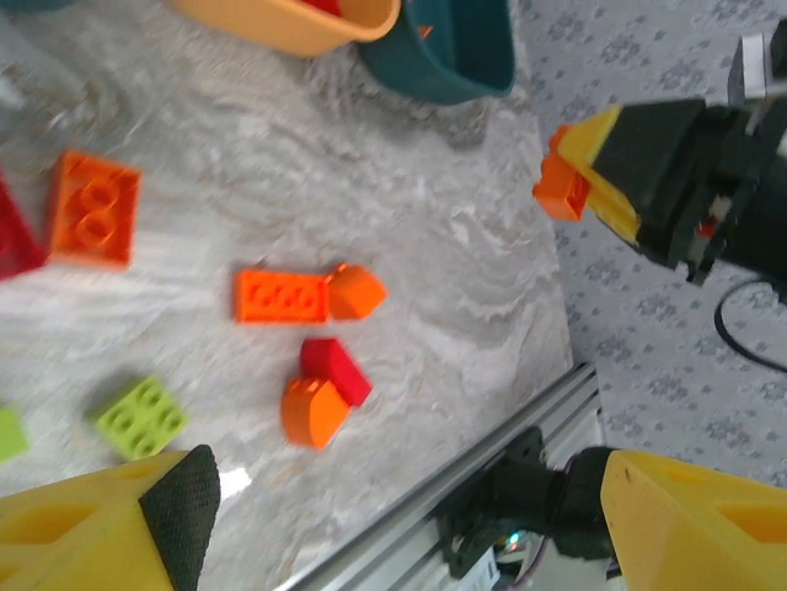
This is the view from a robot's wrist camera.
Q: Which way should the end effector shift to line up with the loose bricks seen at (284, 297), left or right? Tell me briefly.
A: Going by the photo, left.
Q: How far is the loose bricks seen at (284, 297) from me, looking through this camera in centimetres? Roughly is fine. Tell me briefly.
A: About 30 cm from the camera.
